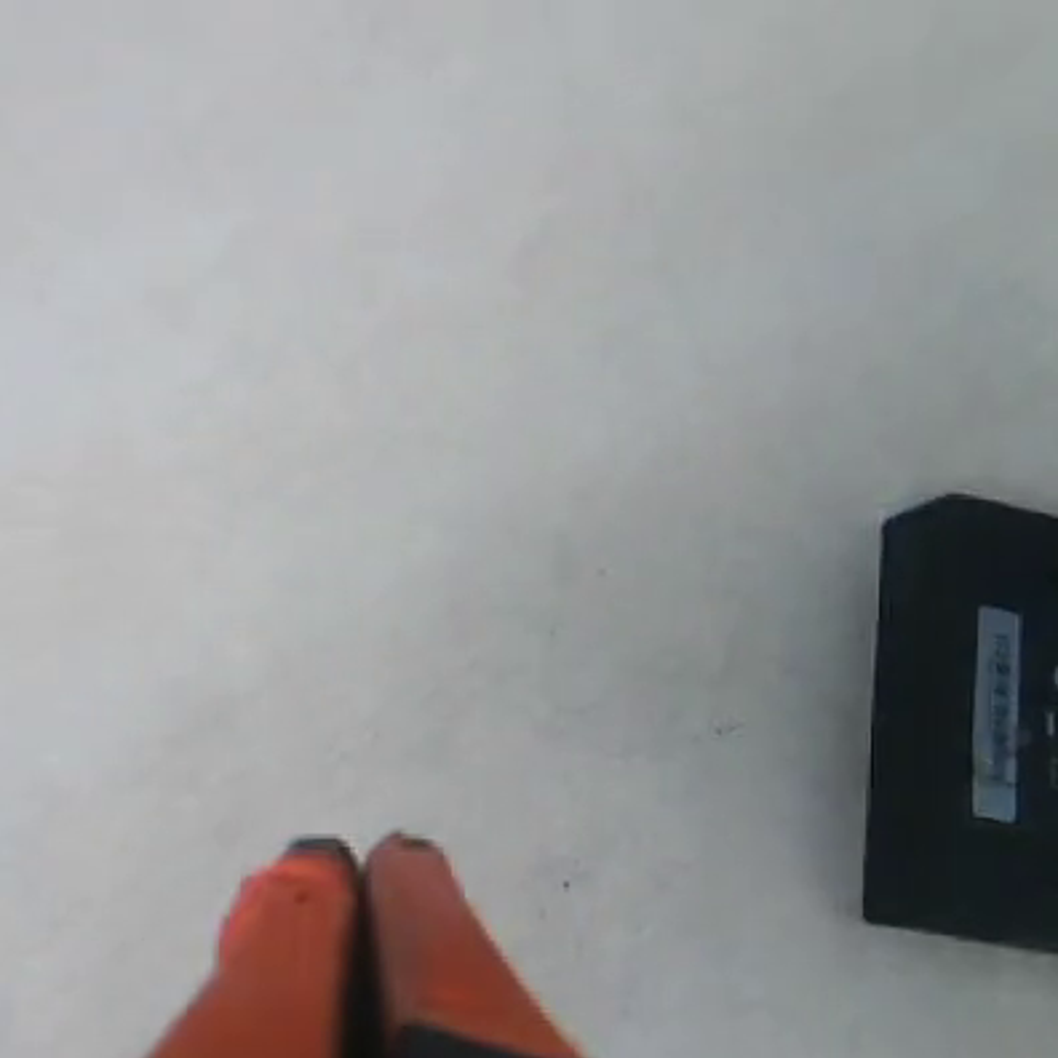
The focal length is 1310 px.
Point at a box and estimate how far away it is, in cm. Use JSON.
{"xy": [1029, 728], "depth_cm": 24.4}
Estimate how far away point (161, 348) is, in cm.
25.3
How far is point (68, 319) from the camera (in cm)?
25.0
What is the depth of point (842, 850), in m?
0.263
